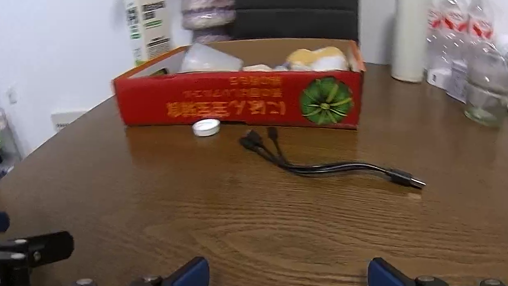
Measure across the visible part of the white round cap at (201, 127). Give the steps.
Actual size ≈ 3.3 cm
Opposite edges: (192, 129), (220, 126)
Size in the image = √((220 − 192)² + (129 − 126)²) = 28 px
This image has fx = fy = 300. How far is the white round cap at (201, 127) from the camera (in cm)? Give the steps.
Depth = focal length × actual size ÷ size in the image = 300 × 3.3 ÷ 28 = 35.4 cm
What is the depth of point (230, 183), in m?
0.27
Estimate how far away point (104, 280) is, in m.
0.18
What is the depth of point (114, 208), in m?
0.24
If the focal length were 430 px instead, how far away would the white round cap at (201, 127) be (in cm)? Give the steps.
Depth = focal length × actual size ÷ size in the image = 430 × 3.3 ÷ 28 = 50.7 cm
